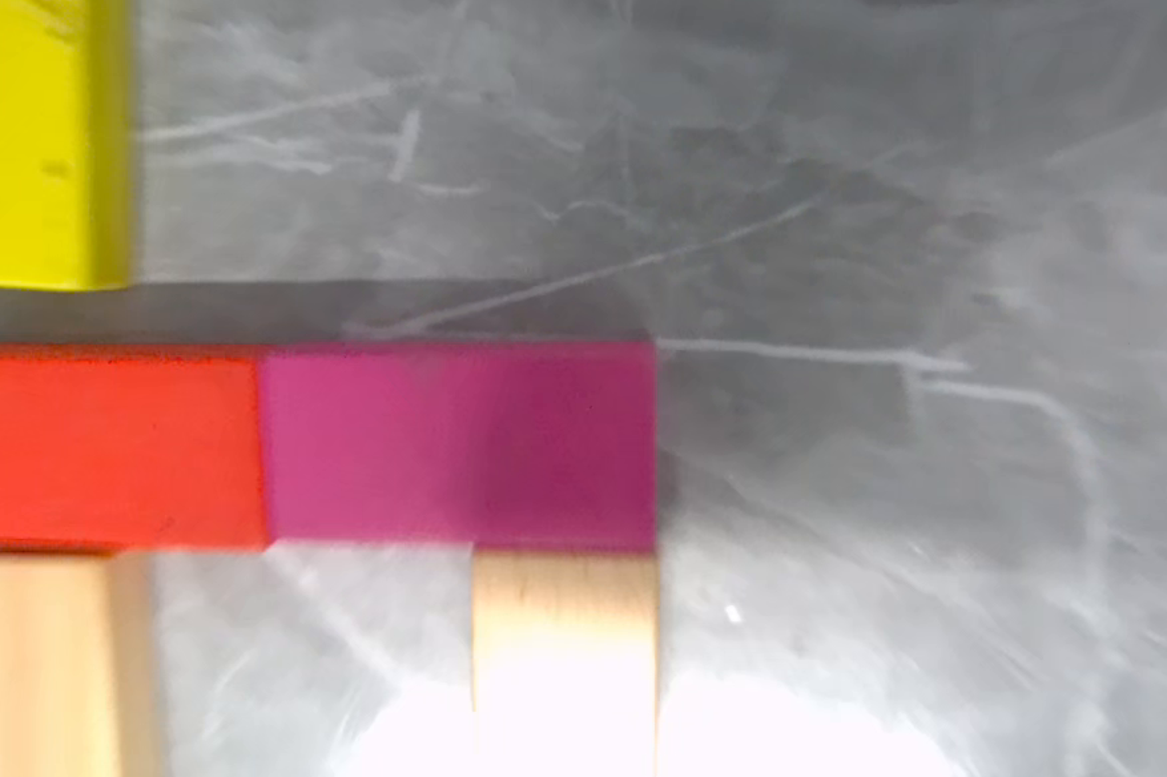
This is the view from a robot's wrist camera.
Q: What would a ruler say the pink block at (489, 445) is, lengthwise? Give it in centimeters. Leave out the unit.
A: 6.0
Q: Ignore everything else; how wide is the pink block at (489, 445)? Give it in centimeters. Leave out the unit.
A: 2.8
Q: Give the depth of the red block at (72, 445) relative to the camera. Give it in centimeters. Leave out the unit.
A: 14.1
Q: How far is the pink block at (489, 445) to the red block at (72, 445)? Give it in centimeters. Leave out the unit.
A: 6.7
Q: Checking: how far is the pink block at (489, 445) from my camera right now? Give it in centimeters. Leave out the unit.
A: 13.5
